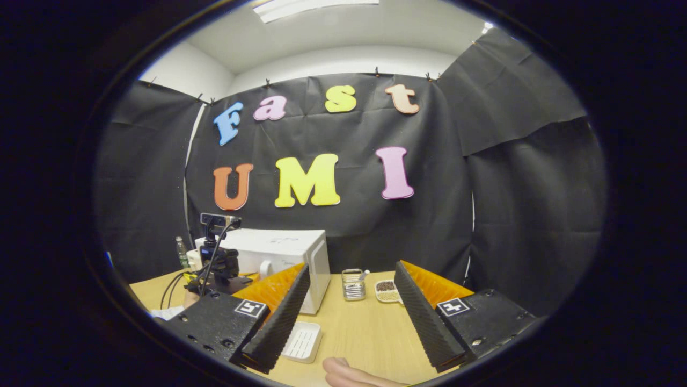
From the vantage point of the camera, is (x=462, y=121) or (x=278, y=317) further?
(x=462, y=121)

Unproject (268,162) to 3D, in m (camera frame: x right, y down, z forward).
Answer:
(-0.445, -0.228, 0.909)

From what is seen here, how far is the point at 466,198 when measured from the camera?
2.510 ft

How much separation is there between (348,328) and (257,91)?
1550 millimetres

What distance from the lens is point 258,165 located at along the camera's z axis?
901 mm

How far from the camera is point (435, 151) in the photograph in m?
0.836

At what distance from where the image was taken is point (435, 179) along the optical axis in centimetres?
82.2

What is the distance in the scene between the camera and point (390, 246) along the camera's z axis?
32.14 inches

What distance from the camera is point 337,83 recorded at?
941 millimetres

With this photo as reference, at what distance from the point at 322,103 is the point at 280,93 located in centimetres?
34.7

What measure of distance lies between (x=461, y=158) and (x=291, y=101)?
3.707ft

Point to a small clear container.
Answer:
(353, 283)

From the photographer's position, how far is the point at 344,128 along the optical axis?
2.975 ft

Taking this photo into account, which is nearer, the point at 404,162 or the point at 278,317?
the point at 278,317

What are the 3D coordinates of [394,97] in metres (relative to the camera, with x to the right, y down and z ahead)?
(0.313, -0.723, 0.891)

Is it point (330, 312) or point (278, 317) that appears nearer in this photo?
point (278, 317)

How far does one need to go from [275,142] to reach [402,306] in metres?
1.090

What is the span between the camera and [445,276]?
2.511ft
